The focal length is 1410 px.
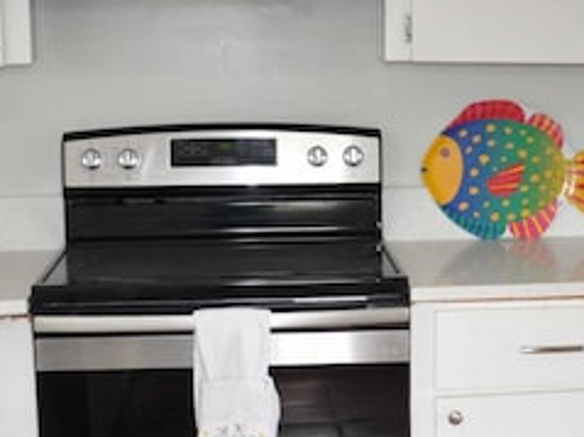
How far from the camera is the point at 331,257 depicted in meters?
3.11

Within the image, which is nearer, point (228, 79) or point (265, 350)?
point (265, 350)

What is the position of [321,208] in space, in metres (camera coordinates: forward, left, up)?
(3.33, -0.07, 0.02)

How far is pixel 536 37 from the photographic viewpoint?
3062 mm

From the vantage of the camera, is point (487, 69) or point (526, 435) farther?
point (487, 69)

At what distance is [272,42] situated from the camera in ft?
11.1

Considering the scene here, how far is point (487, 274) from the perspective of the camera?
2949 millimetres

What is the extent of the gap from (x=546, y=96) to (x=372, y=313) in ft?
3.04

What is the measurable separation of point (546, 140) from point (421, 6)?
57cm

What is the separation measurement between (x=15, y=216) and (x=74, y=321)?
26.7 inches

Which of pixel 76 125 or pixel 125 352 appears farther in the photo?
pixel 76 125

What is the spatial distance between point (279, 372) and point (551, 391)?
0.56 meters

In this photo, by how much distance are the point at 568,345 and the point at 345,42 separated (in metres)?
0.98

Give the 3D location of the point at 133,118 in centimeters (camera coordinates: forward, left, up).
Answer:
(339, 37, 24)

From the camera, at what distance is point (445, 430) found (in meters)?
2.85

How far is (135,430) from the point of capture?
9.20 ft

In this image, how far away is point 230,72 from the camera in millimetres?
3385

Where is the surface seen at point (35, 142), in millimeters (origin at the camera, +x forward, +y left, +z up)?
(3396, 597, 177)

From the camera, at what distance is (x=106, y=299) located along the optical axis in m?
2.78

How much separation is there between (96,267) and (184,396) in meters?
0.42

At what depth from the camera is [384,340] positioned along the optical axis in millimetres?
2806
